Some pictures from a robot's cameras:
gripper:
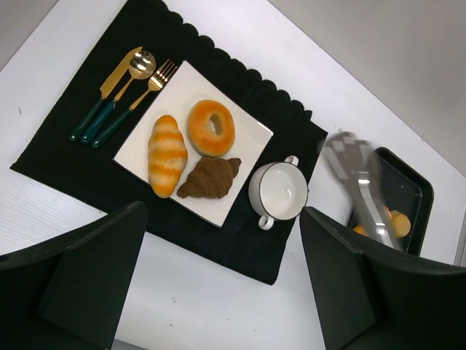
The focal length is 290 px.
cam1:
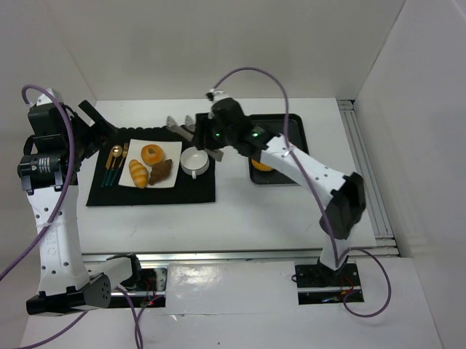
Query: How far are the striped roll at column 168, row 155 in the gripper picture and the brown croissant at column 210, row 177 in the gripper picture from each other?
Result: 7.6 centimetres
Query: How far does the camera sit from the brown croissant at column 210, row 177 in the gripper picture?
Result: 47.0 centimetres
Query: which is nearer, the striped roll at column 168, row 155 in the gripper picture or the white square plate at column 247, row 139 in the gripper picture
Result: the striped roll
